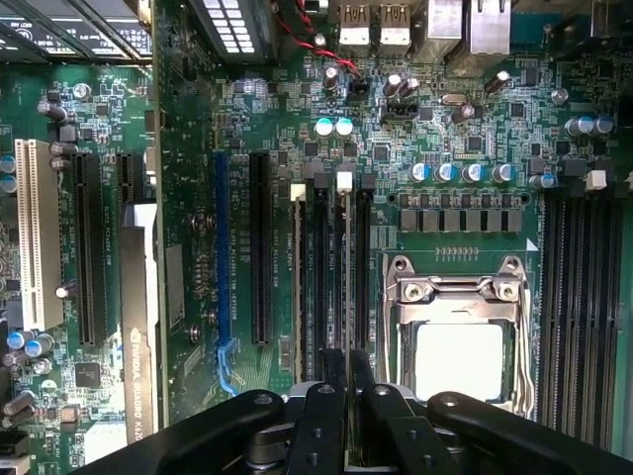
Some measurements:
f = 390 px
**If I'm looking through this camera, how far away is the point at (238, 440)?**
3.6 inches.

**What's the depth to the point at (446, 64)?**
7.2 inches.

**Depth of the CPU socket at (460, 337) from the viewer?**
7.4 inches.

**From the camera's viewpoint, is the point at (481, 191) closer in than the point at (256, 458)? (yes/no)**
No.

